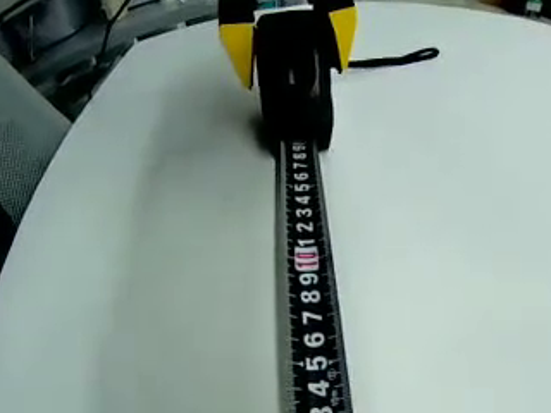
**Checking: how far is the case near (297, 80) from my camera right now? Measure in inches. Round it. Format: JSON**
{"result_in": 8}

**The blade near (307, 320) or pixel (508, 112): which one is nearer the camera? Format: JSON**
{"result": "blade near (307, 320)"}

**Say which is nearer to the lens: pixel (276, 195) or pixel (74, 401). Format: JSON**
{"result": "pixel (74, 401)"}

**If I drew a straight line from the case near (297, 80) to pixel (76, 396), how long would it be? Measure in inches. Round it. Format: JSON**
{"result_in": 8}

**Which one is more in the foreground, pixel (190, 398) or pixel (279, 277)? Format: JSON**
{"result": "pixel (190, 398)"}

